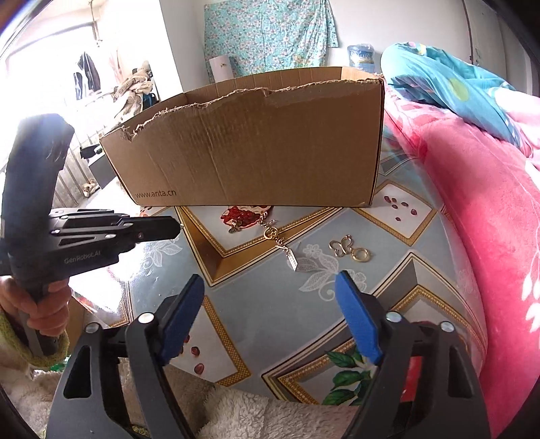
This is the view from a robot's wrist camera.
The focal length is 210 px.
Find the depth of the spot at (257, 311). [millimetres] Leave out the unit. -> 129
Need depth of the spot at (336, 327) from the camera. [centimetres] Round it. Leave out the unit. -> 11
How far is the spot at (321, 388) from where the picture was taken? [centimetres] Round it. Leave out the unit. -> 8
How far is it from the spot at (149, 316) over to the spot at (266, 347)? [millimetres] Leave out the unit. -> 73
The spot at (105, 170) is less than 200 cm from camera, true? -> Yes
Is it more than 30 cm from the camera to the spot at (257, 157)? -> No
